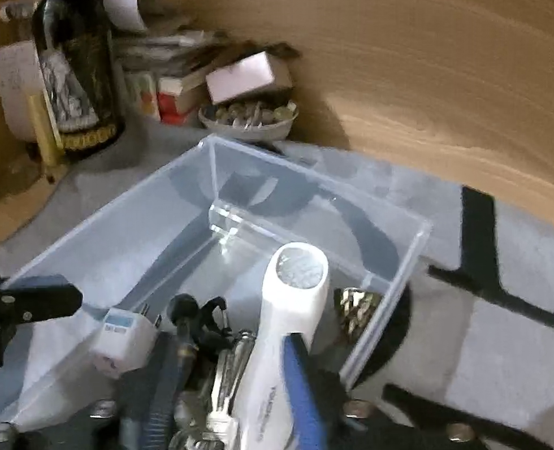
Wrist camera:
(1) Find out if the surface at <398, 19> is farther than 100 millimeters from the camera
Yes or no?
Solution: Yes
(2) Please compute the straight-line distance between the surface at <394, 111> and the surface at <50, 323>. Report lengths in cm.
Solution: About 39.1 centimeters
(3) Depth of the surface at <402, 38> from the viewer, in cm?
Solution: About 31.5 centimeters
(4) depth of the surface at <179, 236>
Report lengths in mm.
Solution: About 256 millimeters
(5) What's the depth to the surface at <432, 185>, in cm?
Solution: About 33.8 centimeters
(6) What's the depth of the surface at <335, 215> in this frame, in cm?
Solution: About 22.0 centimeters
